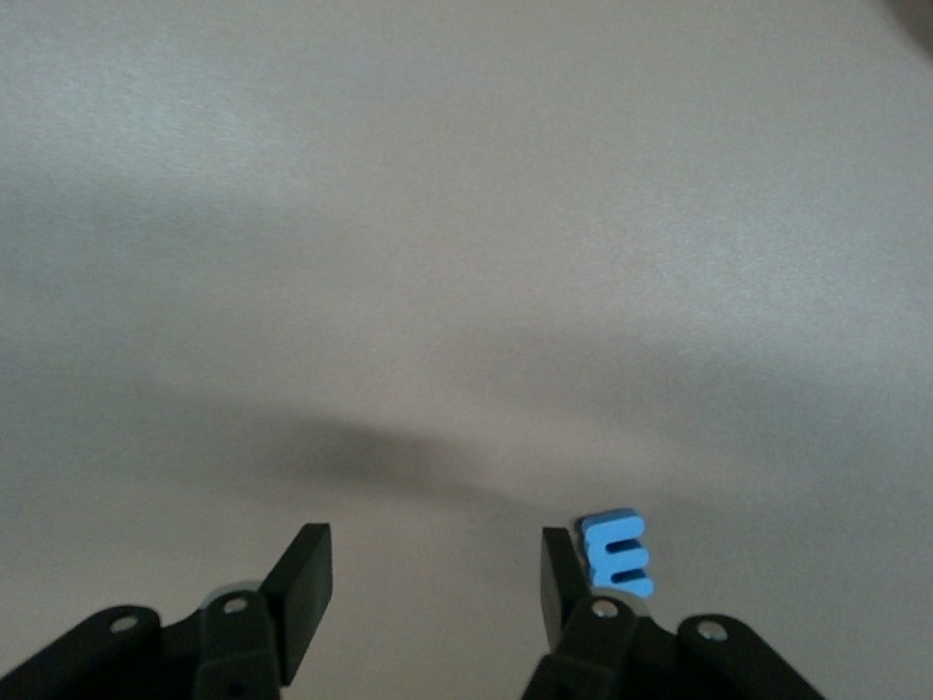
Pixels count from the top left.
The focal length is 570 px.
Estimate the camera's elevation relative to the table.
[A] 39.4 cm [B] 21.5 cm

B

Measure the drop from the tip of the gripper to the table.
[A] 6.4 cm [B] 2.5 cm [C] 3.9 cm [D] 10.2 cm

A

